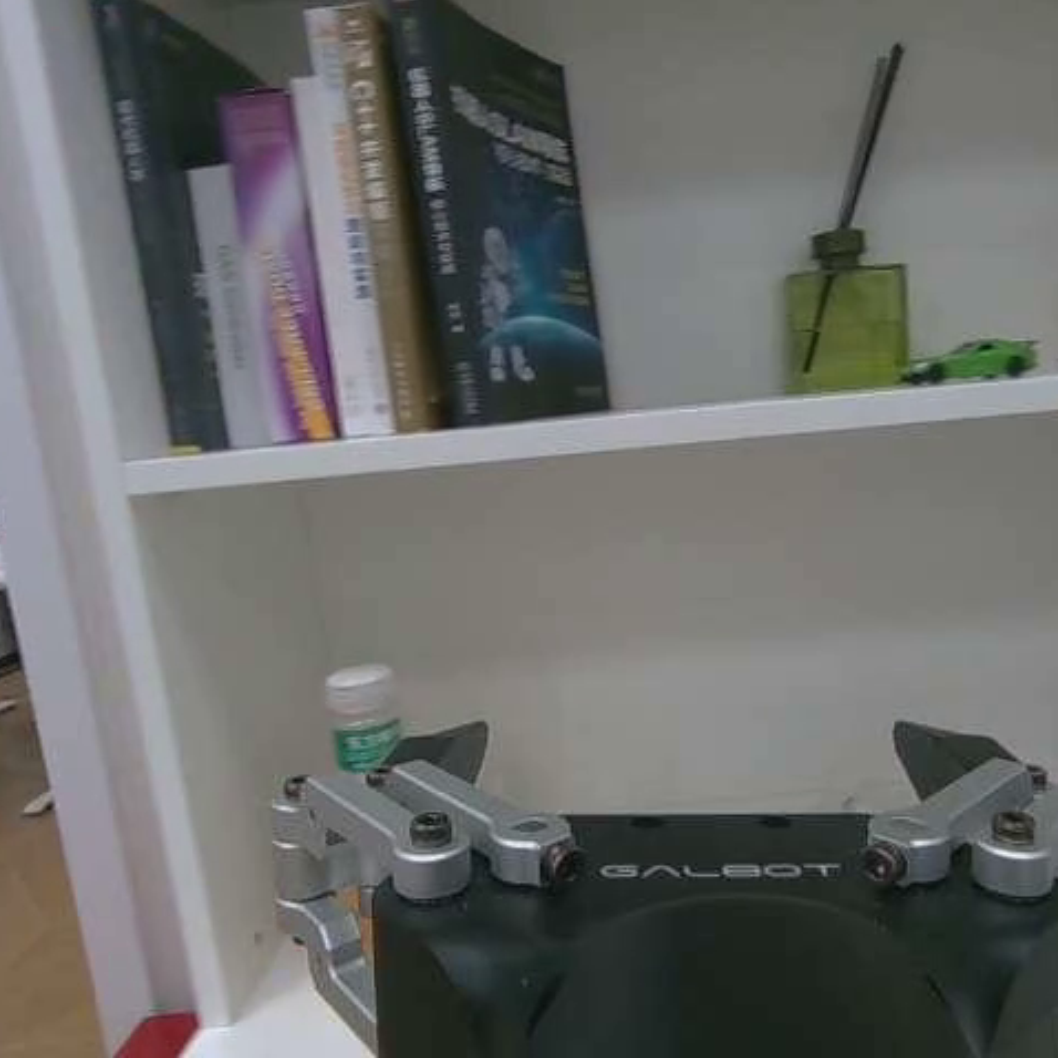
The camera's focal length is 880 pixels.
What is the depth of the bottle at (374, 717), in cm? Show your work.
Physical size ≈ 3.5 cm
Edge pixels: (336, 723), (397, 714)
Size in pixels = √((397 - 336)² + (723 - 714)²) = 62 px
Distance from the camera = focal length × physical size / size in pixels = 880 × 3.5 / 62 = 49.7 cm
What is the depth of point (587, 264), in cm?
65.9
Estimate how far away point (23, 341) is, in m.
0.690
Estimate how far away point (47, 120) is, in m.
0.435
